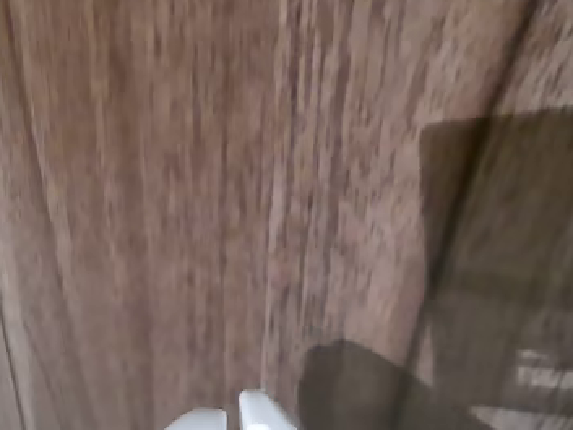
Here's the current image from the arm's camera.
How far does the point at <487, 323> lie from the point of view of this shot?
A) 0.380 metres
B) 0.668 metres
C) 0.123 metres
D) 0.216 metres
Answer:
C
camera distance: the point at <28, 344> less than the point at <338, 326>?
A) Yes
B) No
Answer:
B
The point at <484, 81> is how far from the camera?
A) 0.106 metres
B) 0.054 metres
Answer:
A
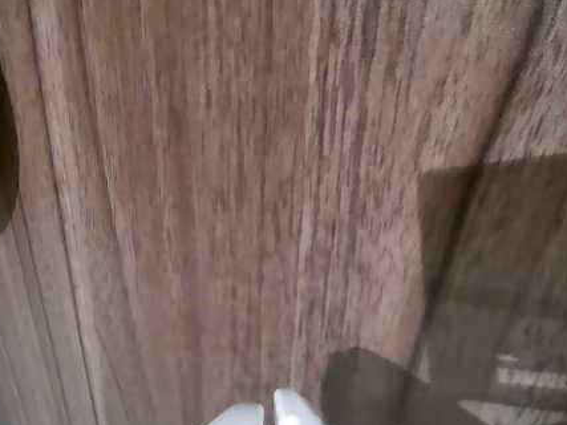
How far does the point at <530, 268> lie from the point of view of this shot?
A) 0.065 metres
B) 0.039 metres
C) 0.108 metres
D) 0.023 metres
Answer:
C
camera distance: the point at <294, 343> less than the point at <112, 201>?
A) No
B) Yes
Answer:
B
The point at <341, 340> is how far from the camera?
A) 0.138 metres
B) 0.060 metres
C) 0.091 metres
Answer:
A
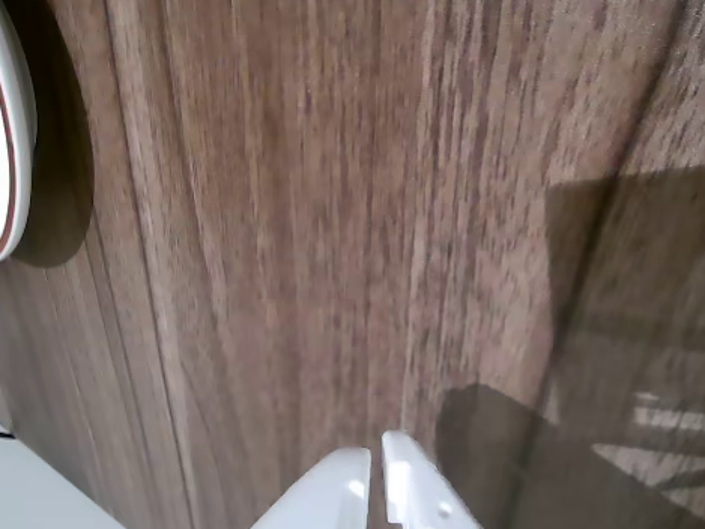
How far does the point at <586, 477> lie from the point of view of this shot?
A) 0.604 metres
B) 0.279 metres
C) 1.308 metres
D) 0.129 metres
Answer:
D
camera distance: the point at <456, 90> less than the point at <281, 414>?
A) Yes
B) No
Answer:
A
The point at <299, 457> is how far from the camera?
A) 0.191 metres
B) 0.109 metres
Answer:
A
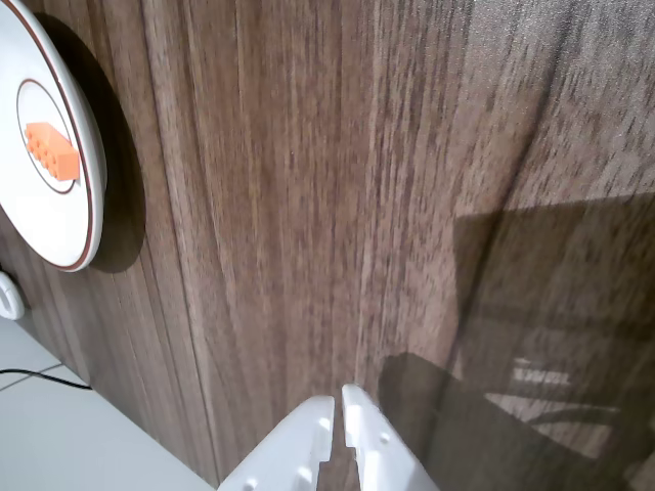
How far does the point at <199, 286> lie from the point of view of this shot?
A) 0.202 metres
B) 0.295 metres
Answer:
A
camera distance: the point at <279, 123> less than the point at <577, 94>?
A) Yes
B) No
Answer:
B
The point at <484, 405> is how far from the camera?
A) 0.122 metres
B) 0.073 metres
Answer:
A
